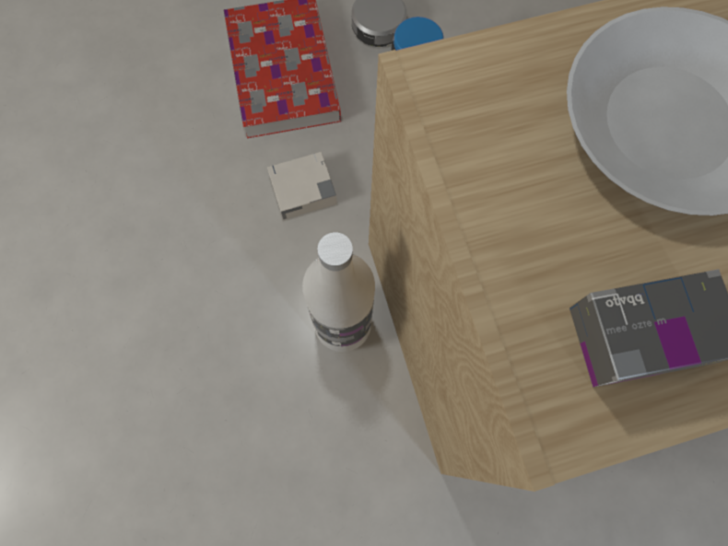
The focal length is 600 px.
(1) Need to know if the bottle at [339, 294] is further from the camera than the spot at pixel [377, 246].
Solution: No.
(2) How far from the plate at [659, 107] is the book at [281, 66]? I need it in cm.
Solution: 59.3 centimeters.
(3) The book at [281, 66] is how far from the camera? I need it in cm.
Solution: 88.3 centimeters.
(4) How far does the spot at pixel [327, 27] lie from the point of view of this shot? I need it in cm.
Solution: 94.4 centimeters.
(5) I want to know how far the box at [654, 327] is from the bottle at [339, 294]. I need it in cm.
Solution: 30.4 centimeters.
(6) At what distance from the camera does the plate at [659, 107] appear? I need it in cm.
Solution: 42.9 centimeters.
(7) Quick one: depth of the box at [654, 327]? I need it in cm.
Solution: 34.6 centimeters.
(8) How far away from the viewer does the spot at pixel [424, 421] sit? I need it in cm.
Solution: 76.7 centimeters.
